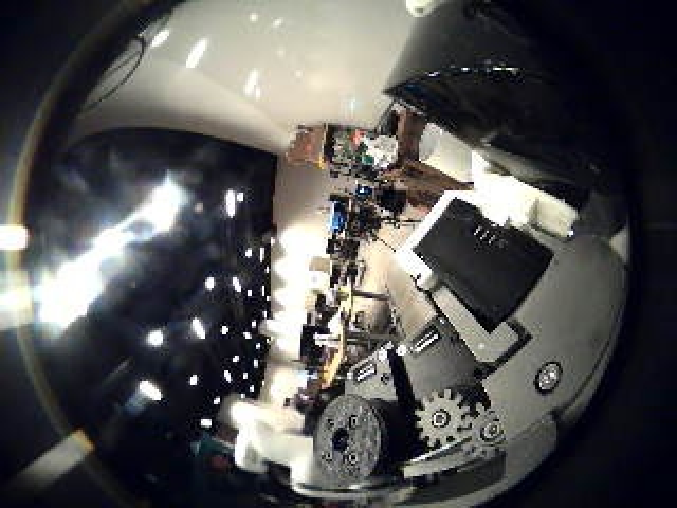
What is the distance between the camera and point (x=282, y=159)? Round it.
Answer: About 531 centimeters from the camera.
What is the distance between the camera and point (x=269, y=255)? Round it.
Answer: About 613 centimeters from the camera.
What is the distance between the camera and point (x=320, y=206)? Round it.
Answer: About 543 centimeters from the camera.
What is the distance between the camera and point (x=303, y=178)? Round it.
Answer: About 532 centimeters from the camera.
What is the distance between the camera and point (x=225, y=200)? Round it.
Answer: About 342 centimeters from the camera.
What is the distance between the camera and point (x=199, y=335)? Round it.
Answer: About 272 centimeters from the camera.
